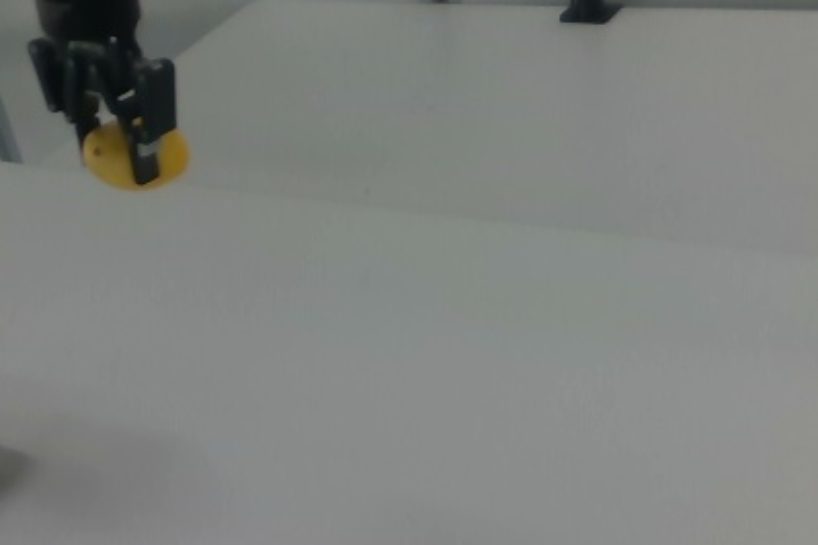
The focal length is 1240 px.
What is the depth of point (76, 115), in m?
0.979
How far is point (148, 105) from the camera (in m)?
0.912
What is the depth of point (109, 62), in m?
0.921
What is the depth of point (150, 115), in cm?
91.6
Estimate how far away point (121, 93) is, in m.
0.939
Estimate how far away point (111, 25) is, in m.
0.900
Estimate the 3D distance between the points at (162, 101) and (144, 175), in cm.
7.0
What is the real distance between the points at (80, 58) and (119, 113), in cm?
5.3
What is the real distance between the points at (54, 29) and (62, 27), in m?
0.009
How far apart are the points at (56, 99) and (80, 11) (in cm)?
11.6
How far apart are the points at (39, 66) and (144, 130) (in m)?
0.117
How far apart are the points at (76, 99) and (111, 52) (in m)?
0.069
